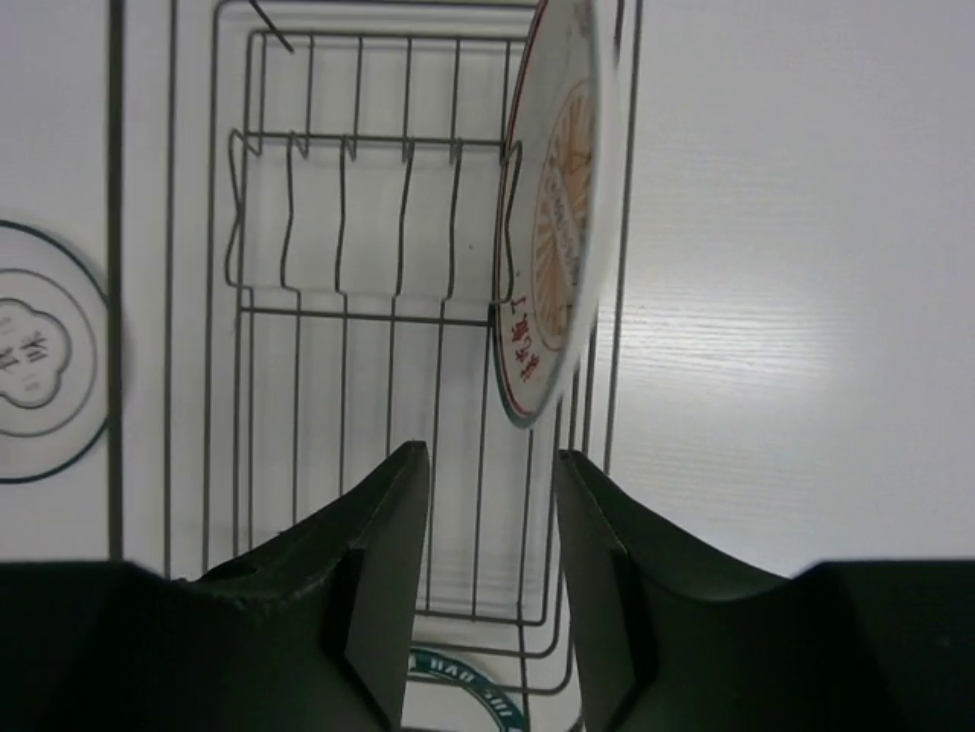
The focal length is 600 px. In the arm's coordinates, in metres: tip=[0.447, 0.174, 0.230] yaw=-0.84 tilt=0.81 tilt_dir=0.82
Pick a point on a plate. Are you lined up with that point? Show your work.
Plate: pixel (52, 301)
Going straight down, the gripper lands at: (513, 409)
Offset right in the image ~ -0.326 m
Offset up in the image ~ 0.061 m
Image right, in the arm's axes = (cos(yaw), sin(yaw)) = (cos(-0.84), sin(-0.84)) = (0.667, -0.745)
Image up, in the arm's axes = (-sin(yaw), cos(yaw)) = (0.745, 0.667)
Move = offset right * image right + offset up * image up = -0.326 * (0.667, -0.745) + 0.061 * (0.745, 0.667) = (-0.172, 0.284) m
New position = tip + move = (0.447, 0.174) + (-0.172, 0.284) = (0.275, 0.458) m
Distance to move = sqrt((-0.172)**2 + 0.284**2) = 0.332 m
Lined up (within 0.02 m)? 0.332 >= 0.02, so no
